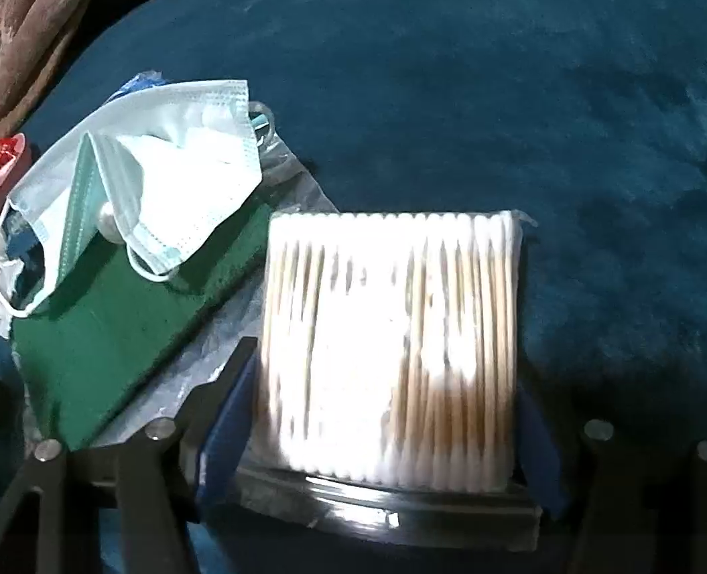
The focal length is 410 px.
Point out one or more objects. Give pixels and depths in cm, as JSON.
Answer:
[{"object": "mask", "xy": [177, 171], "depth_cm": 14.9}, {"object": "cloth", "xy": [124, 331], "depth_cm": 15.8}]

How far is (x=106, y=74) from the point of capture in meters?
0.35

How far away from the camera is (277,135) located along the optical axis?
7.32 inches

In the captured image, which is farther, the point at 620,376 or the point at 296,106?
the point at 296,106

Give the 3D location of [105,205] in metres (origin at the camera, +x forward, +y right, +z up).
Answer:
(0.164, -0.116, 0.035)

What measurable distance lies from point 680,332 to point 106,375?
0.21 metres

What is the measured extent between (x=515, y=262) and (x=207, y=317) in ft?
0.37

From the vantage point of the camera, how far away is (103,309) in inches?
6.55

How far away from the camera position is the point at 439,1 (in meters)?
0.21

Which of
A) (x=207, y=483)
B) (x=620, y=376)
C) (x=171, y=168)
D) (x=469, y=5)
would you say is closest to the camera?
(x=207, y=483)

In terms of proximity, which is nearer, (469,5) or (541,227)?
(541,227)

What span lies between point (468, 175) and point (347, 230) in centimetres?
5.4

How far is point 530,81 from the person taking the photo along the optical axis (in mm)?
154

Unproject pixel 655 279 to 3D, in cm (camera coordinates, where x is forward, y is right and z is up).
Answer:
(10.4, 9.4, 0.0)

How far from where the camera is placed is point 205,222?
0.14 m

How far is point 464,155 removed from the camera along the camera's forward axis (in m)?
0.15

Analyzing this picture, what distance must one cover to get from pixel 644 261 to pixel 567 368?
44 millimetres

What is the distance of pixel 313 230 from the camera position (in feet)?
0.41
